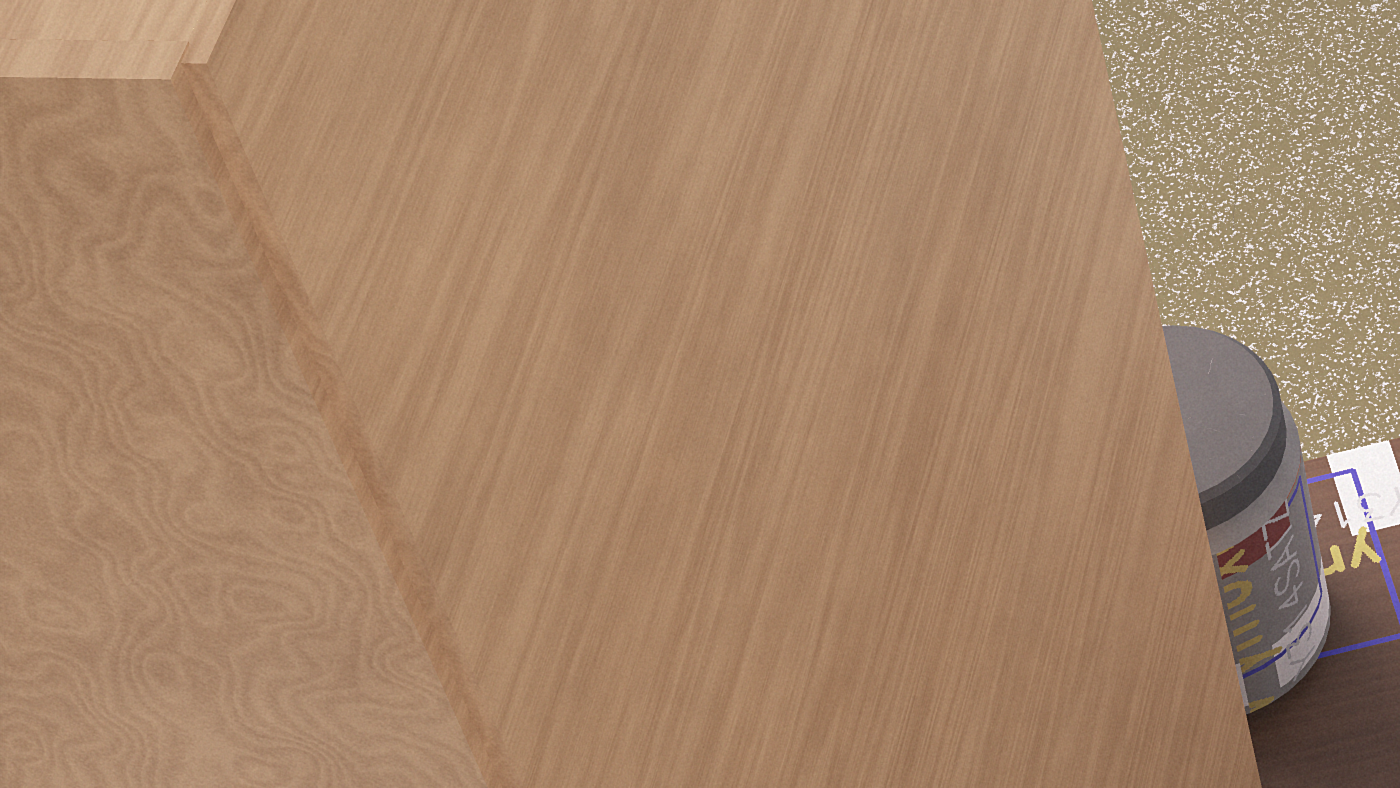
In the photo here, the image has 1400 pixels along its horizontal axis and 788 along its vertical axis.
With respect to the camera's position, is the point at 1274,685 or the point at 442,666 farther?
the point at 1274,685

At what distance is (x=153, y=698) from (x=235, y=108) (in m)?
0.13

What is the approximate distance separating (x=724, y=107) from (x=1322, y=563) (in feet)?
1.64

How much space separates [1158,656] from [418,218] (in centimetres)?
46.9

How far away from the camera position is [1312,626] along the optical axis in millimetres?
1126

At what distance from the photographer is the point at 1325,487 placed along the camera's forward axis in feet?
3.89

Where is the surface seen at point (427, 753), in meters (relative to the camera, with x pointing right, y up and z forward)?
(-0.040, -0.053, 0.593)

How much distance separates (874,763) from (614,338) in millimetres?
167

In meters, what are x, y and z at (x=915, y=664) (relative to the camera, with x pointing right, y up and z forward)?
(0.042, -0.053, 0.792)

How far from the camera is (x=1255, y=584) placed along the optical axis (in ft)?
3.59

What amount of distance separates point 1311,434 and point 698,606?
1.48 metres

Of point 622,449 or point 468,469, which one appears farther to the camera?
point 622,449

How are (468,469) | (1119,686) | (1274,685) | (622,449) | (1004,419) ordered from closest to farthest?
(468,469), (622,449), (1004,419), (1119,686), (1274,685)

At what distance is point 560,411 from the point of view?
60.8 centimetres

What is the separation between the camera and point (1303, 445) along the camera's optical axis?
2.12 metres

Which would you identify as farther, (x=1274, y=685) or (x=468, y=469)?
(x=1274, y=685)

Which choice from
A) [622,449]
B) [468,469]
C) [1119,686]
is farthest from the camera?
[1119,686]

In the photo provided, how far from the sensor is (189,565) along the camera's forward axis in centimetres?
57.1

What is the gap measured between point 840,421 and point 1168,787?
0.975 ft

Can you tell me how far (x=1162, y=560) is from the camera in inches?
38.99

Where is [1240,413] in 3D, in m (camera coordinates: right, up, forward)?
(0.145, -0.005, 1.082)

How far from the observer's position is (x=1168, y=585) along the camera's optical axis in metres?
1.00

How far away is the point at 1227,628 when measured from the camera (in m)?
1.10
